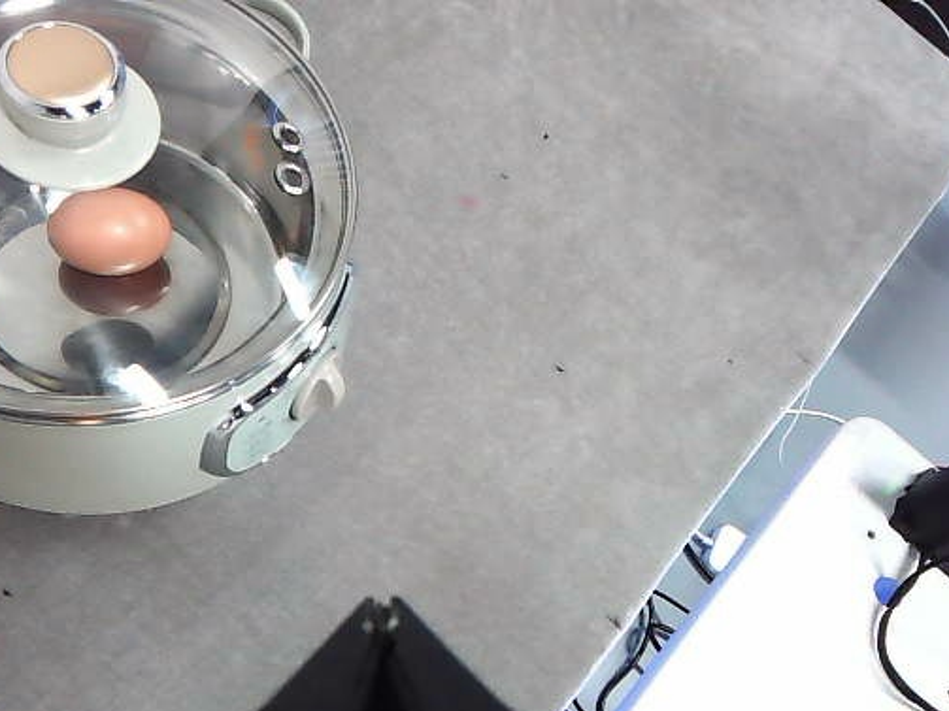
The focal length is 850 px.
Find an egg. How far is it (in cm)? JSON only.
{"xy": [110, 231], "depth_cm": 41.6}
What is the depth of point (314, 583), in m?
0.463
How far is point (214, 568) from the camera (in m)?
0.455
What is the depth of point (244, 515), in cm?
46.8
